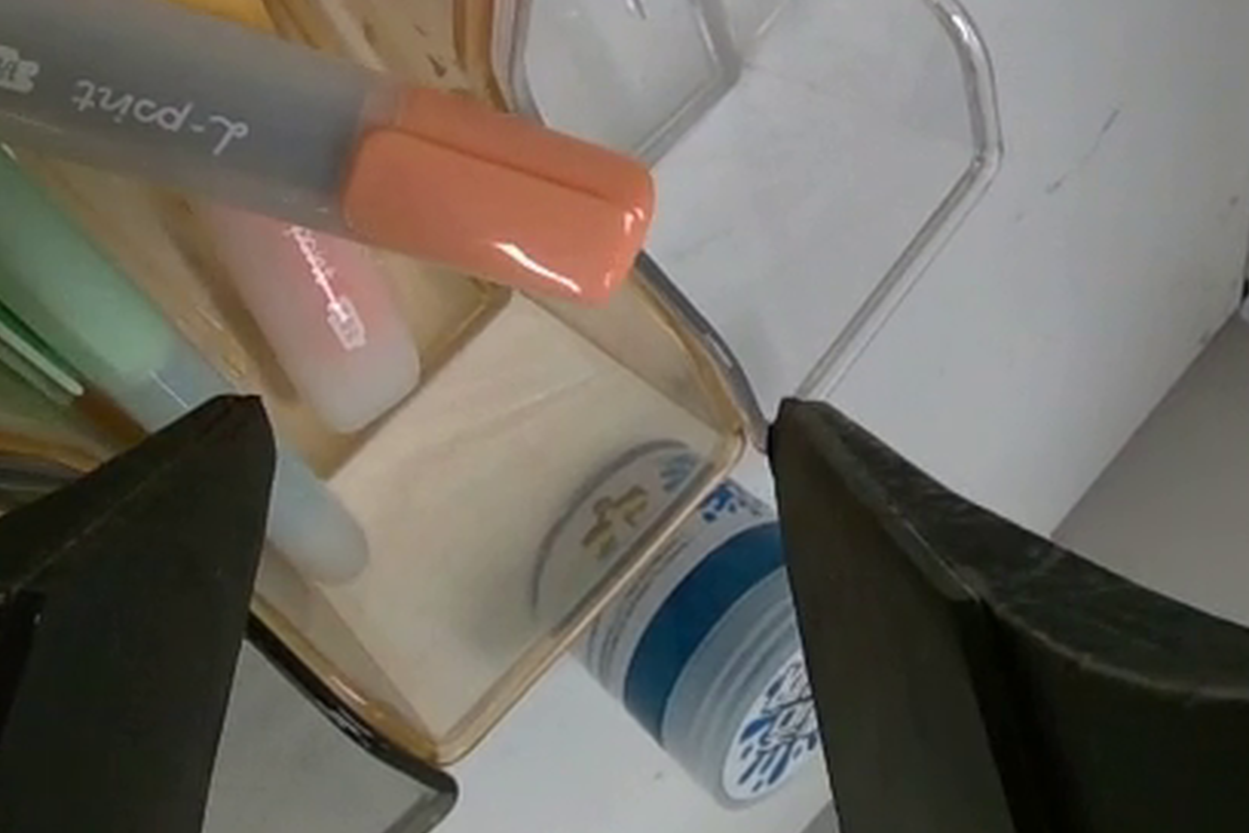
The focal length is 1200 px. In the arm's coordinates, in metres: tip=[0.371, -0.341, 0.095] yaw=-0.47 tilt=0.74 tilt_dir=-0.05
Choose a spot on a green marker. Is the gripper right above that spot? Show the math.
Green marker: at (41, 246)
Spot straight below the gripper: (224, 166)
Offset right in the image ~ -0.037 m
Offset up in the image ~ 0.010 m (measured parallel to the ground, though from here the point appears below the landing spot)
Image right, in the arm's axes = (cos(yaw), sin(yaw)) = (cos(-0.47), sin(-0.47)) = (0.892, -0.453)
Image up, in the arm's axes = (-sin(yaw), cos(yaw)) = (0.453, 0.892)
Move = offset right * image right + offset up * image up = -0.037 * (0.892, -0.453) + 0.010 * (0.453, 0.892) = (-0.028, 0.026) m
Target = tip + move = (0.371, -0.341) + (-0.028, 0.026) = (0.343, -0.315) m
Length of the move = sqrt((-0.028)**2 + 0.026**2) = 0.038 m
Lined up (within 0.02 m)? 0.038 >= 0.02, so no
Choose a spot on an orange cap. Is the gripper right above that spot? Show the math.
Orange cap: at (488, 191)
Spot straight below the gripper: (224, 166)
Offset right in the image ~ 0.012 m
Offset up in the image ~ 0.016 m (measured parallel to the ground, though from here the point appears below the landing spot)
Image right, in the arm's axes = (cos(yaw), sin(yaw)) = (cos(-0.47), sin(-0.47)) = (0.892, -0.453)
Image up, in the arm's axes = (-sin(yaw), cos(yaw)) = (0.453, 0.892)
Move = offset right * image right + offset up * image up = 0.012 * (0.892, -0.453) + 0.016 * (0.453, 0.892) = (0.018, 0.009) m
Target = tip + move = (0.371, -0.341) + (0.018, 0.009) = (0.389, -0.332) m
Length of the move = sqrt(0.018**2 + 0.009**2) = 0.02012 m
Lined up (within 0.02 m)? 0.02012 >= 0.02, so no
